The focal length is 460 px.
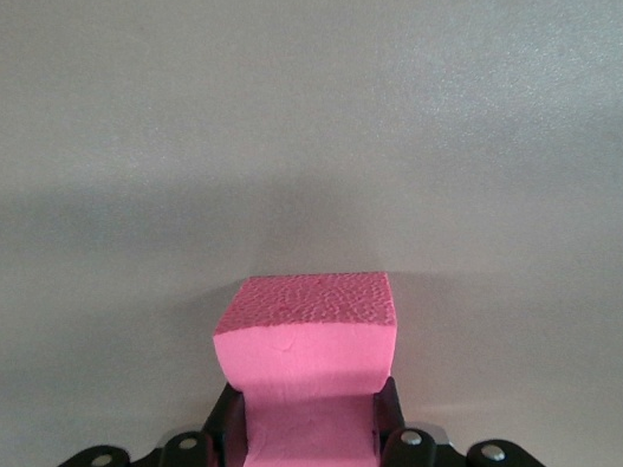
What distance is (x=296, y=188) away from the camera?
188 mm

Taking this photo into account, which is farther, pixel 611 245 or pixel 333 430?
pixel 611 245

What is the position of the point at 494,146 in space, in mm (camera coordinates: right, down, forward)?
(73, -35, 179)

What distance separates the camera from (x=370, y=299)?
15.0 centimetres

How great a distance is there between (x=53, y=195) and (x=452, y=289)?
0.565 ft

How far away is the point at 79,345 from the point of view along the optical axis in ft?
0.684

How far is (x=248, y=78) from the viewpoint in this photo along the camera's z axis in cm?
18.1

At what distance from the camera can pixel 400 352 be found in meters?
0.198

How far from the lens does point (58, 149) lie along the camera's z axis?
0.635ft

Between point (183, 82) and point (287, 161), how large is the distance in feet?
0.168

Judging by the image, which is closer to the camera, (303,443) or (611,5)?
(303,443)

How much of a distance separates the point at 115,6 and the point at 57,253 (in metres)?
0.104

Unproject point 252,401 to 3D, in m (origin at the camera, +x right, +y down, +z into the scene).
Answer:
(-0.018, 0.052, 0.144)

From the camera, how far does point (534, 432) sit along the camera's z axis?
200mm

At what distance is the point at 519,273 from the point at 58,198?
0.196 m

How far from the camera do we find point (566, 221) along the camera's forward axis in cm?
18.2

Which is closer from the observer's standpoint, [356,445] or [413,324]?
[356,445]

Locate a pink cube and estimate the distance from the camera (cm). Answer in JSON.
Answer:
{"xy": [305, 403], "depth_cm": 14.2}
